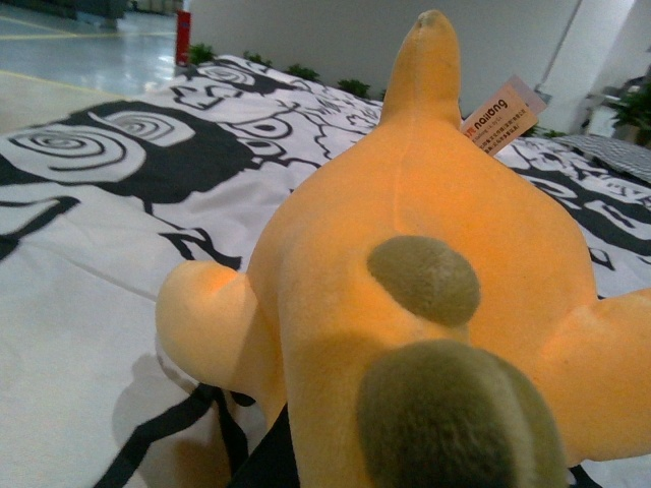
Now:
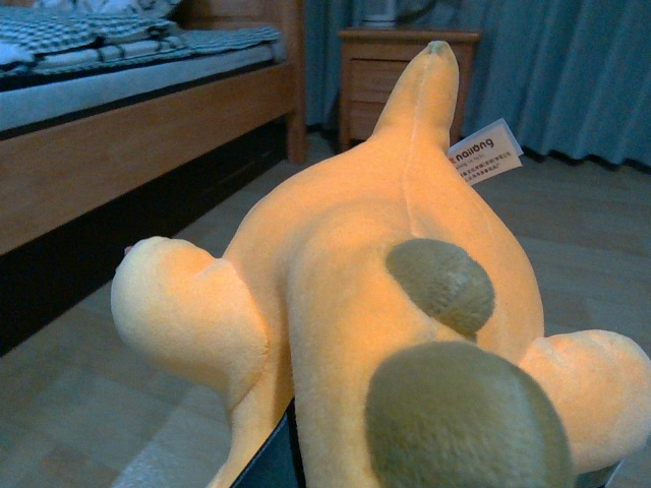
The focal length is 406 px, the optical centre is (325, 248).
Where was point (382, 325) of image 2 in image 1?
moved
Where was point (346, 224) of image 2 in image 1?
moved
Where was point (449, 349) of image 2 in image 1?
on the gripper
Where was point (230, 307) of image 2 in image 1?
moved
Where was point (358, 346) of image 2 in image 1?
moved
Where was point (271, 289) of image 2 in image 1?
moved
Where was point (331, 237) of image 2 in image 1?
moved
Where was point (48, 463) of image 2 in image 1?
out of view
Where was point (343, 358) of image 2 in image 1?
moved
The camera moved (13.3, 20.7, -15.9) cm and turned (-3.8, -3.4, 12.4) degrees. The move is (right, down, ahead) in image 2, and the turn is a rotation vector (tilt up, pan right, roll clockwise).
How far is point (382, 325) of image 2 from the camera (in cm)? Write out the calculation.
Match in image 1: it moved, so can't triangulate
Depth by eye ≈ 6.3 cm
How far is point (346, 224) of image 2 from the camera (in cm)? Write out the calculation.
Match in image 1: it moved, so can't triangulate
Depth by eye ≈ 9.2 cm
